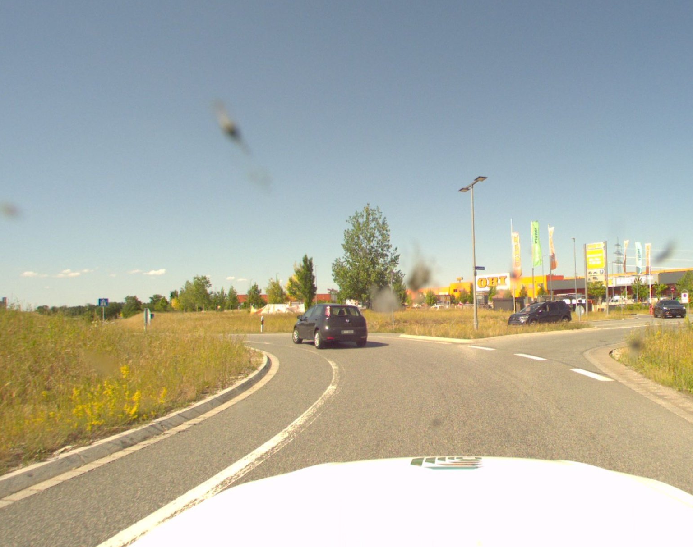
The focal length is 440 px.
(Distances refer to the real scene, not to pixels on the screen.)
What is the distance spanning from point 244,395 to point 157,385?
3.96 feet

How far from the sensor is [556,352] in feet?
36.4

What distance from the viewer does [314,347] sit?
1533cm

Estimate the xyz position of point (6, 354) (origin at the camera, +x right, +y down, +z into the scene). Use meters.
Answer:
(-5.34, 1.32, 8.46)

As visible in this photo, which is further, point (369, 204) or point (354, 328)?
point (369, 204)

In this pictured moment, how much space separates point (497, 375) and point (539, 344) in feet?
24.9

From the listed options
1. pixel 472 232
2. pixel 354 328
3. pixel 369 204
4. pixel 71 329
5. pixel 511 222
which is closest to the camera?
pixel 71 329

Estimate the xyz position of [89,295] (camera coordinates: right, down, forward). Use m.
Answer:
(-25.62, 2.34, 52.23)

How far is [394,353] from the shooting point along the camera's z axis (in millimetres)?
12507

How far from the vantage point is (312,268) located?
164ft

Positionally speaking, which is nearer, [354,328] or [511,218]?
[354,328]

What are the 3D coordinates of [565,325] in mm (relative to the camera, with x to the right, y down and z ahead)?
(11723, 2722, 21392)

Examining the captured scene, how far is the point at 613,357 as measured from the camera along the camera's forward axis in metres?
9.75

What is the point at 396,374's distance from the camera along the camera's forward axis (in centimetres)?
864

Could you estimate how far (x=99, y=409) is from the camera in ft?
19.7

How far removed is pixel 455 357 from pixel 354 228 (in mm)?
34841

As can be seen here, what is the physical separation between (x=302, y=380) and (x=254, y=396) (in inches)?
54.9

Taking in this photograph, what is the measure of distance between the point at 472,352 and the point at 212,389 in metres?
7.00

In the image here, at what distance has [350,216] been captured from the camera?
141ft

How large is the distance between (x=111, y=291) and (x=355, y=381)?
5090cm

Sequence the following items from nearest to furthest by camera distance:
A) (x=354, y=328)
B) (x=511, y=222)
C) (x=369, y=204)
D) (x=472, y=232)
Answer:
(x=354, y=328) → (x=472, y=232) → (x=511, y=222) → (x=369, y=204)

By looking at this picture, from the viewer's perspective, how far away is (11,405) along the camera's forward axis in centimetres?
666

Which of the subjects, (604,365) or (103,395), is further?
(604,365)
